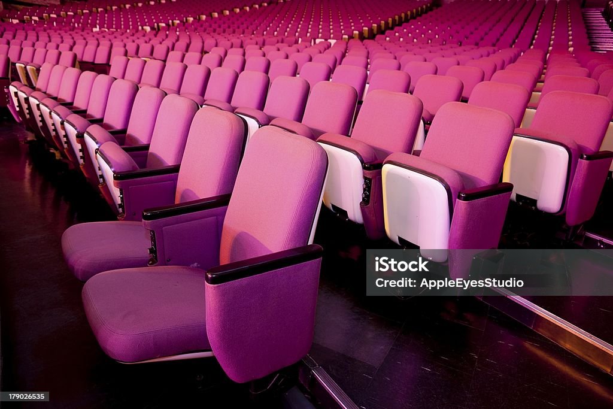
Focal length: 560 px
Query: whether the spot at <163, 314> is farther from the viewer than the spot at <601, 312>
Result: No
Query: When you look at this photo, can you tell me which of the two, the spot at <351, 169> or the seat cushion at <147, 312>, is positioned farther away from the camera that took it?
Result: The spot at <351, 169>
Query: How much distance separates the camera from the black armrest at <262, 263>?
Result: 1.68 meters
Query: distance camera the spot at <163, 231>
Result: 2.14 meters
